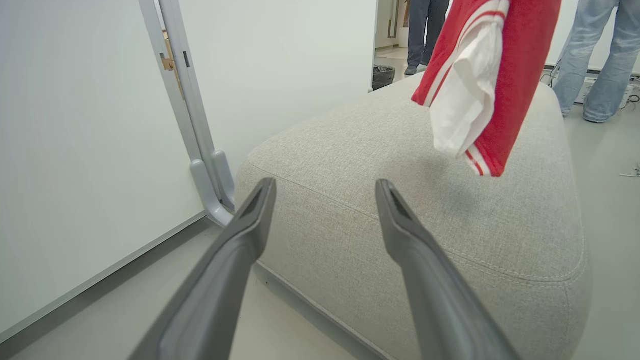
Of the two, the white wall panel @ (277, 53) and the spot at pixel (147, 58), the farther is the white wall panel @ (277, 53).
Seen from the camera, the grey post @ (190, 99) lies at a depth of 60.7 cm.
The real-world distance between the white wall panel @ (277, 53) and the grey post @ (190, 99) is approximately 32.9 cm.
In camera coordinates, the spot at pixel (333, 239) has a depth of 34.6 cm.
